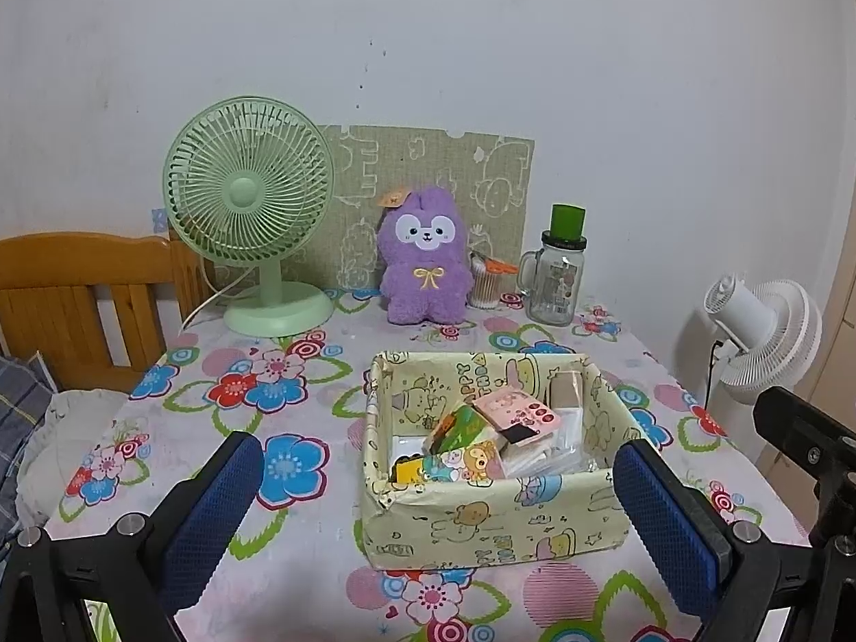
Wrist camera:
> is the green desk fan left or right of the purple plush toy in this picture?
Left
> Is the purple plush toy skinnier than 20 cm? Reply YES or NO.
YES
> with the yellow cartoon-print fabric box at column 494, row 510 as reference, is the cotton-swab holder at column 487, row 281 up or down in the image
Up
> How do I get the yellow cartoon-print fabric box at column 494, row 510 to the location of the green cap at column 568, row 223? Answer in camera directions: left/right, up/down, forward/back. Measure in centimetres.
Right: 16 cm, up: 25 cm and forward: 37 cm
> Horizontally in the photo, is the path from the cotton-swab holder at column 487, row 281 to the green desk fan to the right or to the left?
Left
> compared to the green desk fan, is the cotton-swab holder at column 487, row 281 farther from or closer to the camera?
Farther
